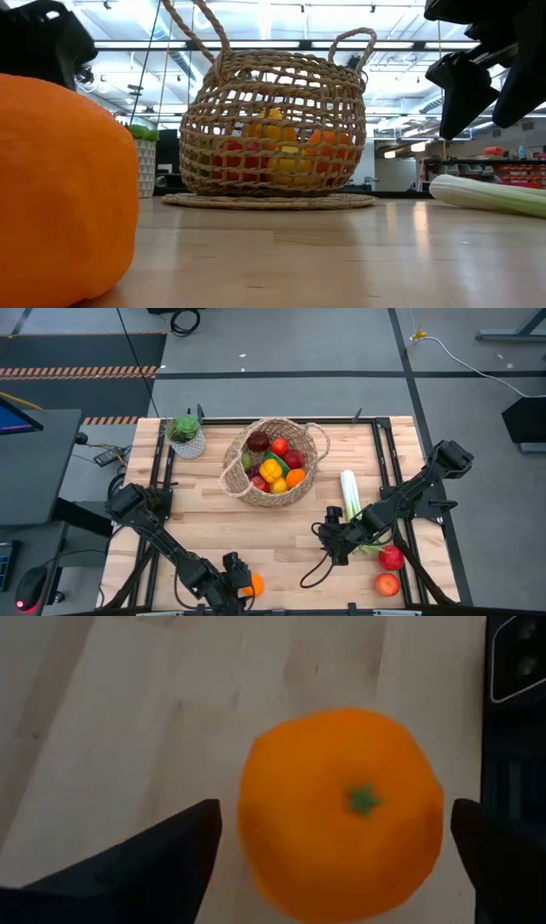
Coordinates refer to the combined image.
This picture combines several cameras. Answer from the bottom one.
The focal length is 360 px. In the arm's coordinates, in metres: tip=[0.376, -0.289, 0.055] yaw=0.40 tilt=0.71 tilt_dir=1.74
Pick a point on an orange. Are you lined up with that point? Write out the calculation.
Orange: at (340, 813)
Going straight down, the gripper lands at: (342, 817)
Offset right in the image: about -0.001 m
Offset up in the image: about 0.000 m
Image right, in the arm's axes = (cos(yaw), sin(yaw)) = (cos(0.40), sin(0.40)) = (0.921, 0.389)
Image up, in the arm's axes = (-sin(yaw), cos(yaw)) = (-0.389, 0.921)
Move = offset right * image right + offset up * image up = -0.001 * (0.921, 0.389) + 0.000 * (-0.389, 0.921) = (-0.001, 0.000) m
New position = tip + move = (0.376, -0.289) + (-0.001, 0.000) = (0.375, -0.289) m
Distance to move = sqrt((-0.001)^2 + 0.000^2) = 0.001 m
Lined up (within 0.02 m)? 0.001 < 0.02, so yes
